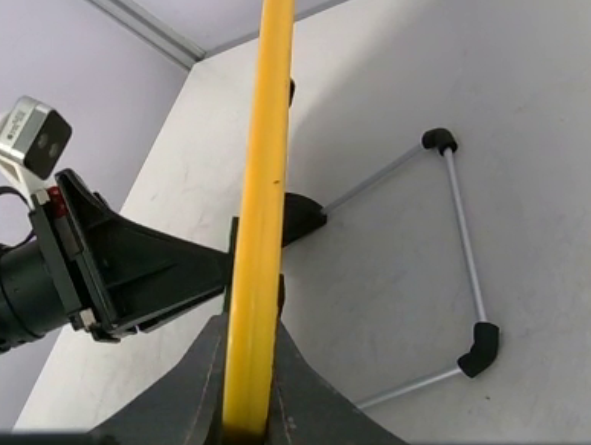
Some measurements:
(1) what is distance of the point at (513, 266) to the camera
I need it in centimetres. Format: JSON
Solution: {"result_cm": 28.8}
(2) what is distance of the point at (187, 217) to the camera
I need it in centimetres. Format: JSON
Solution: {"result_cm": 61.5}
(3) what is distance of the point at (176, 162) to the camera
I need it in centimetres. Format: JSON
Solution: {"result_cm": 72.6}
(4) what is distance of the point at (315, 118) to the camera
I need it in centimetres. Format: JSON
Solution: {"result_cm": 50.5}
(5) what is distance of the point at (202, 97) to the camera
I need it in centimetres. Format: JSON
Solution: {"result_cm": 76.5}
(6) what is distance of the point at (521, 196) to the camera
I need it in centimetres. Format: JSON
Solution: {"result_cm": 30.6}
